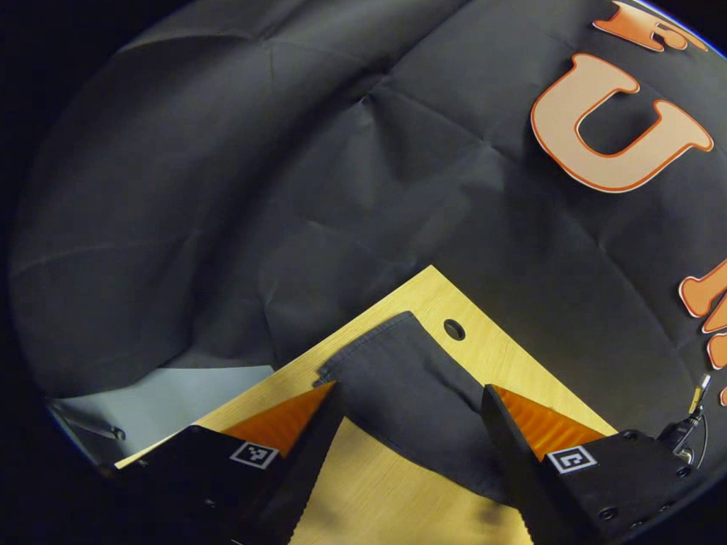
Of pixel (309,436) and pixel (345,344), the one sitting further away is pixel (345,344).
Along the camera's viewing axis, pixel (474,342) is 524 mm out.
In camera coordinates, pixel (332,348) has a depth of 394 mm.
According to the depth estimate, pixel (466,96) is 390 mm from the camera.
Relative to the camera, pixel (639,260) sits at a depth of 310 mm.
